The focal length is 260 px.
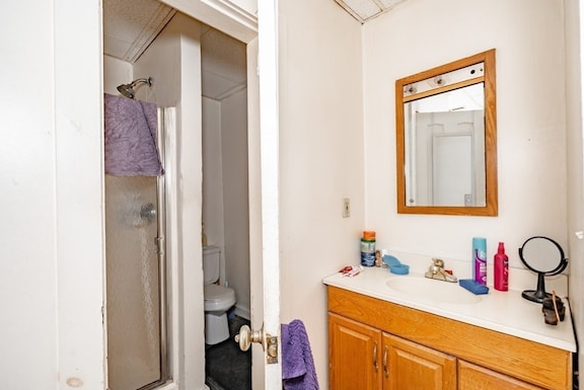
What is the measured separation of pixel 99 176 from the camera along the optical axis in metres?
0.69

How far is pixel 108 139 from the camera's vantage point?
107 centimetres

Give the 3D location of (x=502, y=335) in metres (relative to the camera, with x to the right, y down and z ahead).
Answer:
(0.72, 0.48, 0.88)

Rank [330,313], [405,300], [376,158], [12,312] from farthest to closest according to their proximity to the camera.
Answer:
[376,158]
[330,313]
[405,300]
[12,312]

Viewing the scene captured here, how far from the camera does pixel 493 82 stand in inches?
49.3

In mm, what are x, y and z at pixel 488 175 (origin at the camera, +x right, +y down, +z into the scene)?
(948, -92, 1261)

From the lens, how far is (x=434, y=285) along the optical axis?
1330 mm

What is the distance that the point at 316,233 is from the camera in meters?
1.38

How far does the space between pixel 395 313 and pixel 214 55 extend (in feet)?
7.20

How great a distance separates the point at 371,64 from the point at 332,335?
164cm

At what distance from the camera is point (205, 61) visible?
2.21 m

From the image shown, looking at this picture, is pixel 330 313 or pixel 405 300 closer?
pixel 405 300

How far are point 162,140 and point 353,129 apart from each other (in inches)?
45.6

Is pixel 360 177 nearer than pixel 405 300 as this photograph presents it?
No

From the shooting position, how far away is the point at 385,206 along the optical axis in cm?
162

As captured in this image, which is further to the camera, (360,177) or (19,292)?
(360,177)

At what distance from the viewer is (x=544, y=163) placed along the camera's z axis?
1127 millimetres

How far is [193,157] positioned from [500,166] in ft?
5.30

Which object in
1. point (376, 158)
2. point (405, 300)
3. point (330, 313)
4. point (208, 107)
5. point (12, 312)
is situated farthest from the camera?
point (208, 107)

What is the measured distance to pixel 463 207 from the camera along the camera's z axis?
1335 millimetres

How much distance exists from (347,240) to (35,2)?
1502 mm

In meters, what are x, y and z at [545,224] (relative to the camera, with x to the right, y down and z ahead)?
(1.10, 0.13, 1.12)

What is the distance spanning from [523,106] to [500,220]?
1.72ft
